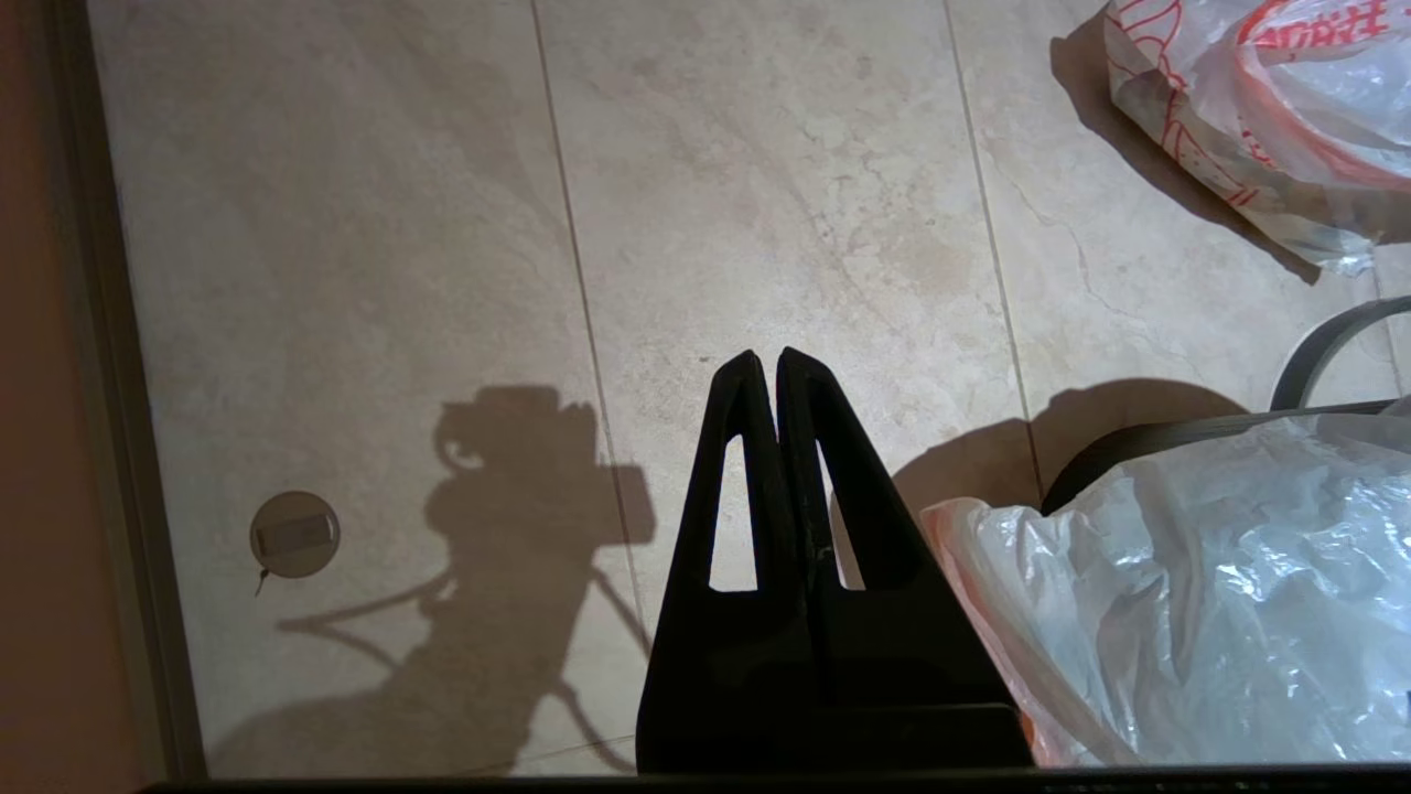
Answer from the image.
Query: How wide is the round floor fitting located at x=293, y=533, for grasping purposes (cm)?
Result: 6.0 cm
Query: I want to know how far the bag located at x=1214, y=597 is from the camera. Use cm.
Result: 25.3 cm
Query: Kindly provide the distance between the bag located at x=1214, y=597 and the round floor fitting located at x=293, y=533. Use cm.
Result: 52.4 cm
Query: Tell me the distance from the viewpoint to the round floor fitting located at x=293, y=533. Use cm.
Result: 49.5 cm
